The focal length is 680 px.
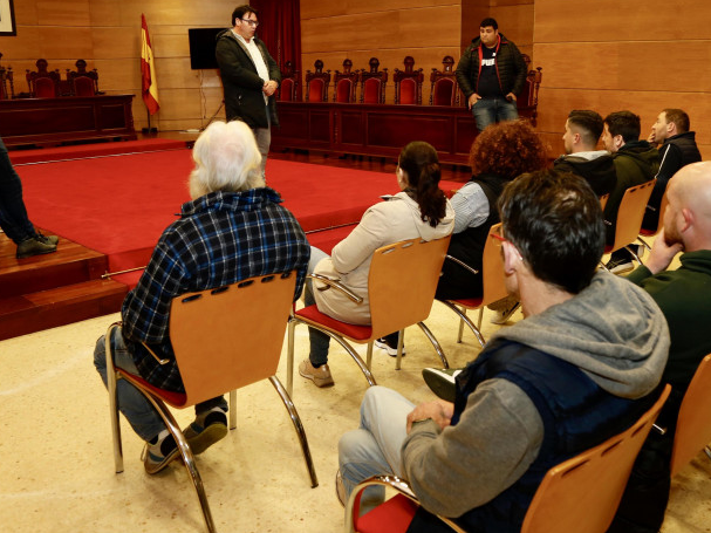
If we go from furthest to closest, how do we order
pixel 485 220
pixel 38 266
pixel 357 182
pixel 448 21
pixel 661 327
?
pixel 448 21 > pixel 357 182 > pixel 38 266 > pixel 485 220 > pixel 661 327

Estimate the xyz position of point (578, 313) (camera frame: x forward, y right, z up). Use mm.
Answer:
(1086, 362, -76)

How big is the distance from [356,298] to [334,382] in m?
0.60

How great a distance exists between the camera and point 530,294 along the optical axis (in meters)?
1.21

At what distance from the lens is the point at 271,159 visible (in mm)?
8116

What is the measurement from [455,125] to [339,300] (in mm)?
5434

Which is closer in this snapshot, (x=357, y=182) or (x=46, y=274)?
(x=46, y=274)

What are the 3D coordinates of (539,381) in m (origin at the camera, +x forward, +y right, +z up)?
(1.02, 0.28, -0.17)

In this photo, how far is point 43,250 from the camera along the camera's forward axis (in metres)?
3.92

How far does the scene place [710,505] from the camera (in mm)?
2038

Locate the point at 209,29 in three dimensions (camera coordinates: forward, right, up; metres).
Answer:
(11.30, -2.43, 3.95)

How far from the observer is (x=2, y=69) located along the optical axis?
9328 millimetres

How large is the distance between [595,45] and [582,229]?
7.29m

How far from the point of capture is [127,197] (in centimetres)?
579

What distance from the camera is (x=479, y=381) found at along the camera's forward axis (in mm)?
1137

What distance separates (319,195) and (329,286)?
338cm

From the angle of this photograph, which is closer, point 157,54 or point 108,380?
point 108,380

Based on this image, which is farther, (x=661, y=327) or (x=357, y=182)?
(x=357, y=182)

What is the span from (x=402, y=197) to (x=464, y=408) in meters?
1.40

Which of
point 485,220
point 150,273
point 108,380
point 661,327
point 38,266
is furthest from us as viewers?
point 38,266

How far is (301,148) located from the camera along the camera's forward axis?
952cm

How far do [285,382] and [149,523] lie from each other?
1018mm

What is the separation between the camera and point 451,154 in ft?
25.0
